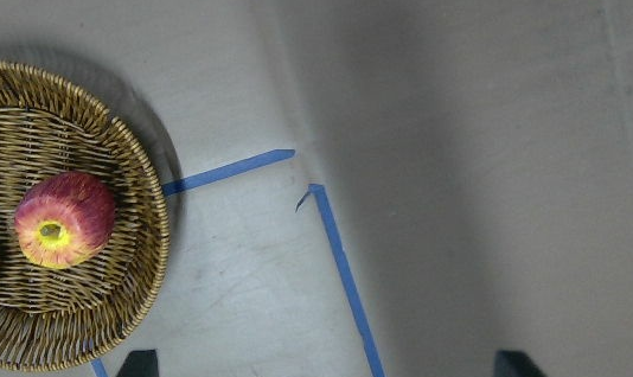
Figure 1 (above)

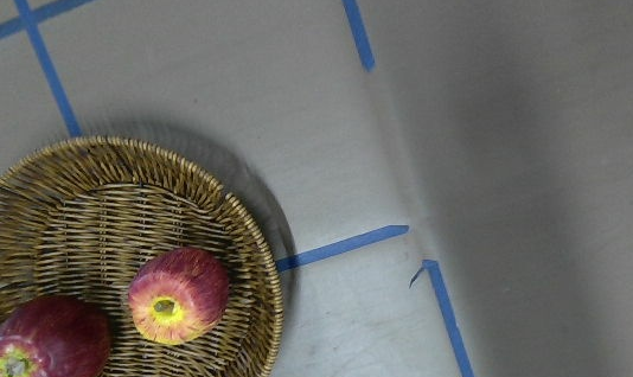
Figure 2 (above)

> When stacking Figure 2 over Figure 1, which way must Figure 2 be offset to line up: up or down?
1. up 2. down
1. up
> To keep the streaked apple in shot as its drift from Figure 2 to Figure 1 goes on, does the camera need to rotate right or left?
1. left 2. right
1. left
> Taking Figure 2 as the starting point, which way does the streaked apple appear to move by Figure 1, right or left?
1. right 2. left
2. left
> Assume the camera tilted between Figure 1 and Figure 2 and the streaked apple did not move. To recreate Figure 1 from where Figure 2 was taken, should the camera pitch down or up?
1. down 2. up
1. down
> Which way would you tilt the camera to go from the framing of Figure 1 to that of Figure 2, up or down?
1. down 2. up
2. up
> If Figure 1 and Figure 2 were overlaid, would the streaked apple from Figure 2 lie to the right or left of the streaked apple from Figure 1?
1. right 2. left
1. right
